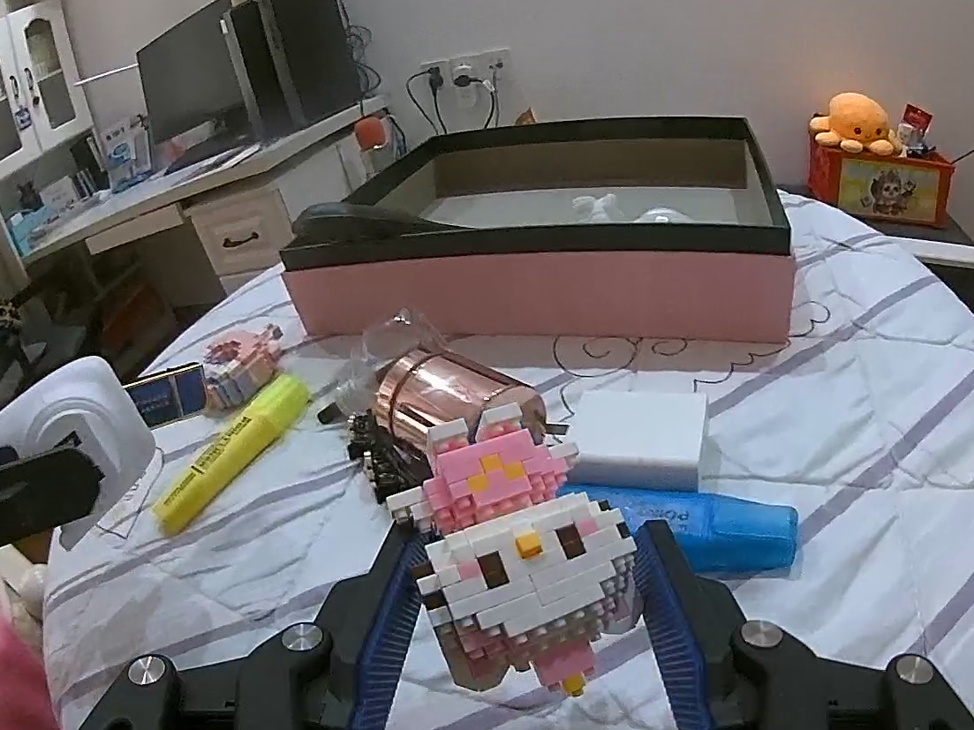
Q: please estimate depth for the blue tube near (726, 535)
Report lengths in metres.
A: The distance from the camera to the blue tube near (726, 535) is 0.152 metres.
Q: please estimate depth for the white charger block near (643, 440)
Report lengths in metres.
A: The distance from the camera to the white charger block near (643, 440) is 0.180 metres.
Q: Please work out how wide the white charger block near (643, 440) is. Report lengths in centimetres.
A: Measured across, the white charger block near (643, 440) comes to 4.6 centimetres.
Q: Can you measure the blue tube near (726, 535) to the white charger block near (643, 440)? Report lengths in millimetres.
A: A string stretched from the blue tube near (726, 535) to the white charger block near (643, 440) would measure 44 millimetres.
